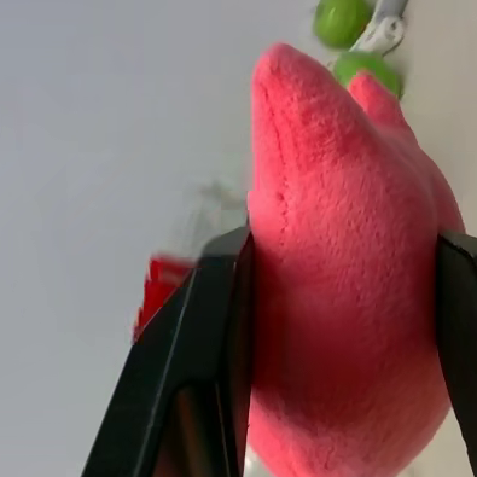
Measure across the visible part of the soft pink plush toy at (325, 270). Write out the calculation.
Real size ~ 3.2 cm
Opposite edges: (256, 270), (433, 271)
Size in the image = sqrt((433 - 256)**2 + (271 - 270)**2) = 177 px
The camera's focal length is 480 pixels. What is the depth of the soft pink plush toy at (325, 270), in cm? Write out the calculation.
Depth = focal length * real size / size in the image = 480 * 3.2 / 177 = 8.7 cm
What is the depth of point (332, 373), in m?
0.08
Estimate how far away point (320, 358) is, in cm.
8.2
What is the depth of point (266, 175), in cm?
8.7
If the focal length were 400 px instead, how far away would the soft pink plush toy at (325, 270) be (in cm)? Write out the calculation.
Depth = focal length * real size / size in the image = 400 * 3.2 / 177 = 7.2 cm
